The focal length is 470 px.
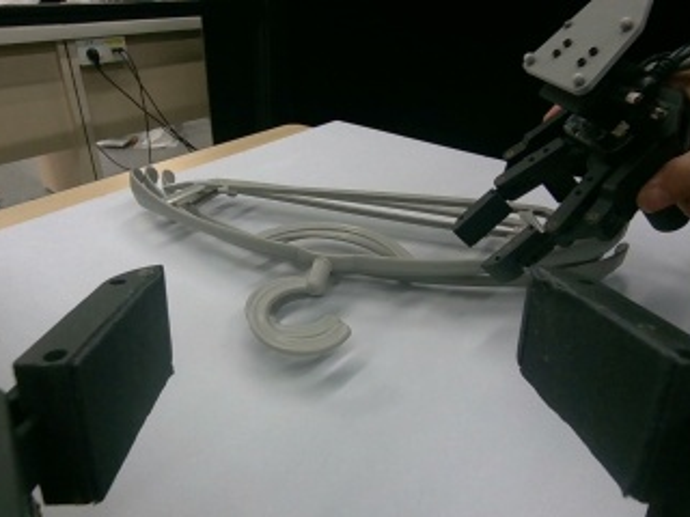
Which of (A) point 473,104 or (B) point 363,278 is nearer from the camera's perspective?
(B) point 363,278

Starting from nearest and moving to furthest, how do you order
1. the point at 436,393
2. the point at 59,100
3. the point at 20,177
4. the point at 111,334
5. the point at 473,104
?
1. the point at 111,334
2. the point at 436,393
3. the point at 473,104
4. the point at 59,100
5. the point at 20,177

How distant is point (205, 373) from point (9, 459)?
9.04 inches

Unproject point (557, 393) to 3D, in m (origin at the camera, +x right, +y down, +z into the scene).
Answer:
(0.040, 0.026, 0.093)

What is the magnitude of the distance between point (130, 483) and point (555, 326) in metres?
0.203

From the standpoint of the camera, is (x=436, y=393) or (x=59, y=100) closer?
(x=436, y=393)

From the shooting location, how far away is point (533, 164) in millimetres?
321

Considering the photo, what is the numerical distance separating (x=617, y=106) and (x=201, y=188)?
0.350 metres

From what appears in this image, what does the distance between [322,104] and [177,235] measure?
43.68 inches

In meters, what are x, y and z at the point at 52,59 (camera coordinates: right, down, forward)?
(-0.925, -0.632, 1.404)

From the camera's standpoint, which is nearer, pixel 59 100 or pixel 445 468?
pixel 445 468

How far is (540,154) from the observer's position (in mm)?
322

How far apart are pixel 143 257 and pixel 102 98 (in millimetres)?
1464

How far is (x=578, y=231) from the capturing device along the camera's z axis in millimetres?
284

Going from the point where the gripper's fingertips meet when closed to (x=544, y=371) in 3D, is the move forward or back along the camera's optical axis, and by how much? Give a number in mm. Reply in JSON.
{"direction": "back", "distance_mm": 18}

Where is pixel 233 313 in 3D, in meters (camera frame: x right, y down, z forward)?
(-0.078, 0.038, 0.320)

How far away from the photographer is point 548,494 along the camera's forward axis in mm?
224

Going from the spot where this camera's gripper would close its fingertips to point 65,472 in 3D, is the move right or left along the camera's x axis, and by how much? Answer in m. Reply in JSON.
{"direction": "left", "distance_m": 0.042}

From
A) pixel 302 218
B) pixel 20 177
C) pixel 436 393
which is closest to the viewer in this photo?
pixel 436 393

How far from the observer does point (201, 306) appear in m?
0.324

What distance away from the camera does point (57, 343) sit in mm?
66

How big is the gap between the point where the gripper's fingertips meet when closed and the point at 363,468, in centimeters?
14.7

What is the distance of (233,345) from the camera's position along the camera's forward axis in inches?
11.52

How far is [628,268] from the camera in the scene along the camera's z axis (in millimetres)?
404

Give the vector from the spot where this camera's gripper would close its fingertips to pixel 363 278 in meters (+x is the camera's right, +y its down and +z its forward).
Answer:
(0.013, 0.008, 0.253)

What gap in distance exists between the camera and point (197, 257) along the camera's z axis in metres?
0.379

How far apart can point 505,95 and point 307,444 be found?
100.0cm
